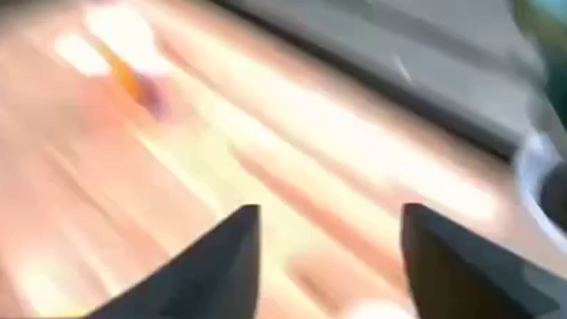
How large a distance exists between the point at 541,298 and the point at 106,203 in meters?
0.347

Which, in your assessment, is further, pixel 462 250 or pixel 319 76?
pixel 319 76

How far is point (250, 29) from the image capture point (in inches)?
20.51

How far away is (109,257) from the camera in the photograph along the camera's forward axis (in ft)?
1.075

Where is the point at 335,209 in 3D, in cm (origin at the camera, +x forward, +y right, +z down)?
(34.1, 3.8, 3.6)

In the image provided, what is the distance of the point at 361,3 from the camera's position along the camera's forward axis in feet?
7.077

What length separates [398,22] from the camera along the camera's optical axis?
201.6cm

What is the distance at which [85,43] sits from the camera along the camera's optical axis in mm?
525

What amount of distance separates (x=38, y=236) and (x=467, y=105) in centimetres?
36.4

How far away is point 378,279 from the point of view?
30.1 centimetres

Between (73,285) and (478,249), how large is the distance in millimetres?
302

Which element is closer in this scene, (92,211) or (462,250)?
(462,250)

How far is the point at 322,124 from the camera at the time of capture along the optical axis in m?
0.404

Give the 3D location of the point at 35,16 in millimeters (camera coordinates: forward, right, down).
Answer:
(577, -311, -179)

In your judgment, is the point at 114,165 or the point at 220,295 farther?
the point at 114,165

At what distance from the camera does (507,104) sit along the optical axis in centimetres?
40.2

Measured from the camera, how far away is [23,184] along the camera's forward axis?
1.259ft

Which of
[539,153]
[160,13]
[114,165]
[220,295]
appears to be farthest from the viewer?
[160,13]

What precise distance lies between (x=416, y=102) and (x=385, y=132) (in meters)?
0.050

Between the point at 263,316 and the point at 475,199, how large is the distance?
17.4 centimetres

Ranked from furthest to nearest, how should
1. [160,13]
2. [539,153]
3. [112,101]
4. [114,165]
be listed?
[160,13], [112,101], [114,165], [539,153]

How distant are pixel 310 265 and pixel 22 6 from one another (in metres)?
0.529

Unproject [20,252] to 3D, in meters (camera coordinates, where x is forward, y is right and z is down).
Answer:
(0.338, -0.188, 0.066)
